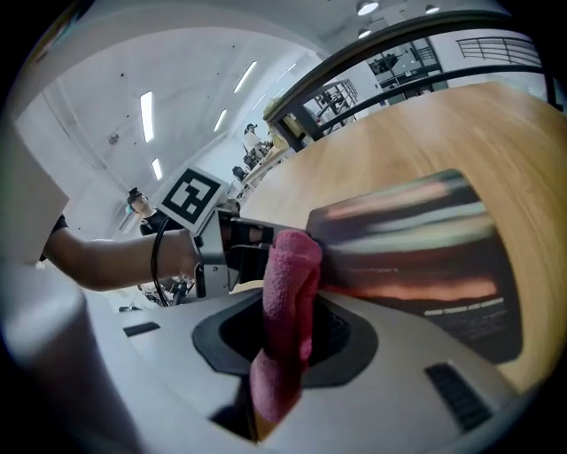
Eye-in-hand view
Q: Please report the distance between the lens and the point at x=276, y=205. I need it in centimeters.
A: Roughly 38.1cm
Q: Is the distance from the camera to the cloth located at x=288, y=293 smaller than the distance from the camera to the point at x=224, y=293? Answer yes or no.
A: Yes
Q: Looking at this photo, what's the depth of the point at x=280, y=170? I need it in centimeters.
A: Roughly 62.2cm
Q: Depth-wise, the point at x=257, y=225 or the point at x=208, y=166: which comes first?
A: The point at x=257, y=225
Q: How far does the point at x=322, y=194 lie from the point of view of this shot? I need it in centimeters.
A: Roughly 26.2cm
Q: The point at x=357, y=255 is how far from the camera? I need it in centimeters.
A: Roughly 13.7cm
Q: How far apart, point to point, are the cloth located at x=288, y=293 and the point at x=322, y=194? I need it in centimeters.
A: Roughly 22.1cm
